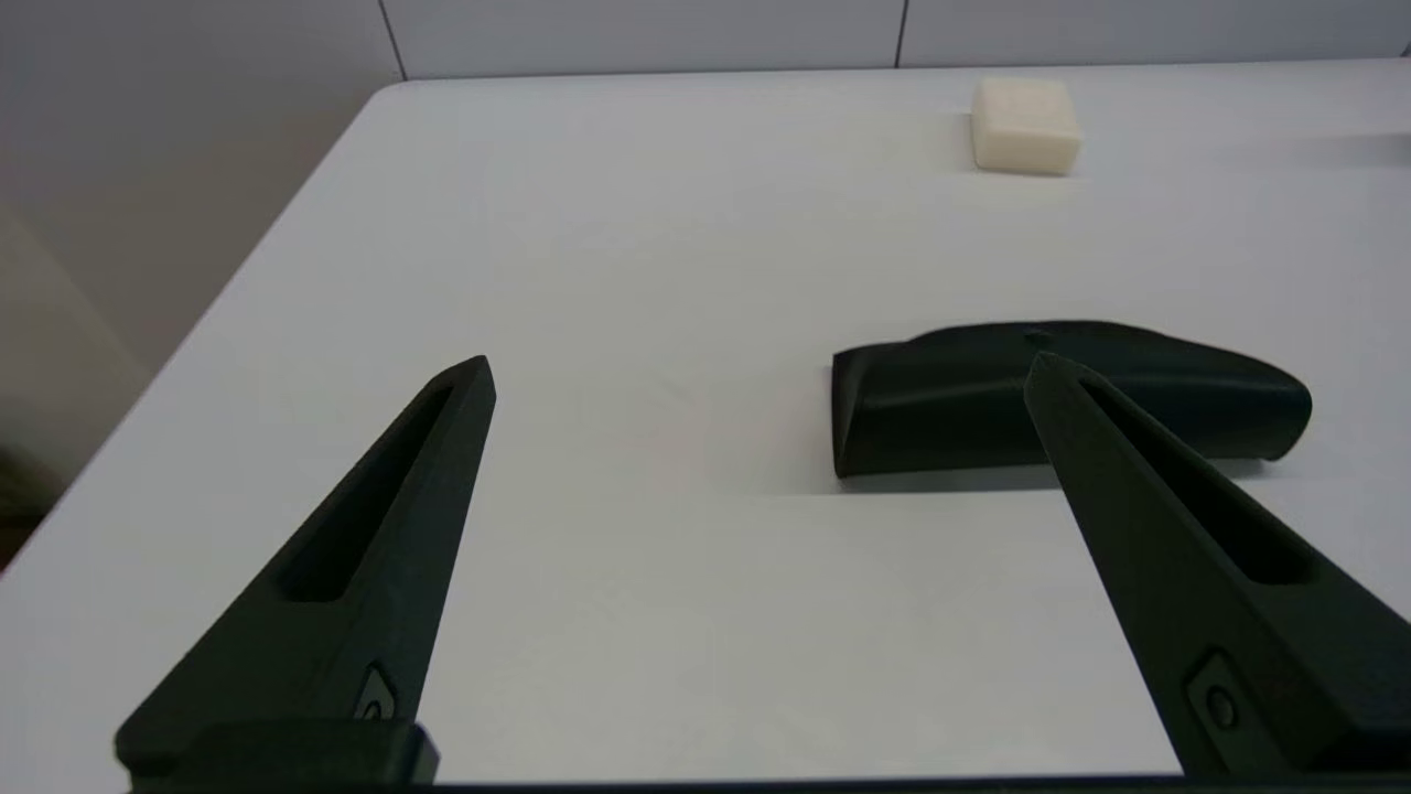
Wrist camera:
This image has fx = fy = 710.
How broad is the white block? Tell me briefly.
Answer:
Maybe 6.5 cm.
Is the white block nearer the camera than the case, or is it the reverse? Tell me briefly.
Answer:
I'd say the case.
